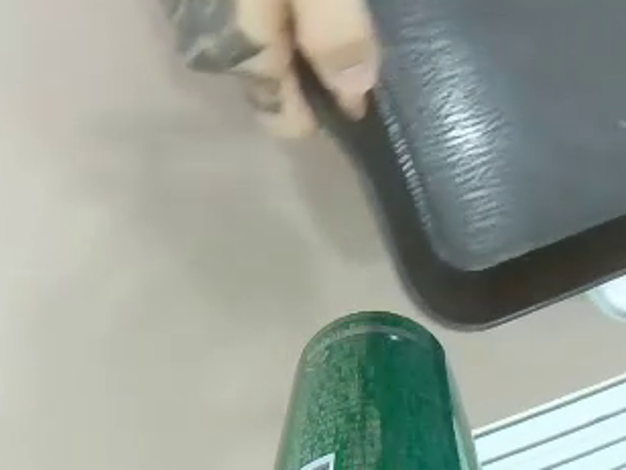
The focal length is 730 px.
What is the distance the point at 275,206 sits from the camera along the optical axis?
49.5 centimetres

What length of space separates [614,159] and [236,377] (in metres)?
0.30

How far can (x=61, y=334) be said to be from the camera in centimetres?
51.1

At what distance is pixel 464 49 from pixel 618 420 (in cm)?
48.2

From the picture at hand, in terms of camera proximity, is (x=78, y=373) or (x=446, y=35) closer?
(x=446, y=35)

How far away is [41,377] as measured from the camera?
20.32 inches

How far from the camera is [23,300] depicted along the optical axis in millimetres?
506

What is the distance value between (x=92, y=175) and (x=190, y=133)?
0.243 ft

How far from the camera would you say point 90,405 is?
519mm

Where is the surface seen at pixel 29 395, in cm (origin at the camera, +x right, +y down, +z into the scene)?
(-21.6, 11.7, 51.9)

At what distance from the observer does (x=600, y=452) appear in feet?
2.21

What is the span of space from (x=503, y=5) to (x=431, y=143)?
0.08 meters

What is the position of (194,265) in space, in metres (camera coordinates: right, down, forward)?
(-0.082, 0.020, 0.501)

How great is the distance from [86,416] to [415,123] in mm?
338

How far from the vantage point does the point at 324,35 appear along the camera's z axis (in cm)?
26.2

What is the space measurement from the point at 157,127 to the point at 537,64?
25.8 cm

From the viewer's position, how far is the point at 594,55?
1.108 ft

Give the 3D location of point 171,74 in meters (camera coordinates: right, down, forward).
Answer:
(-0.093, -0.110, 0.482)

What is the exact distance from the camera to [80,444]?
52.5 centimetres
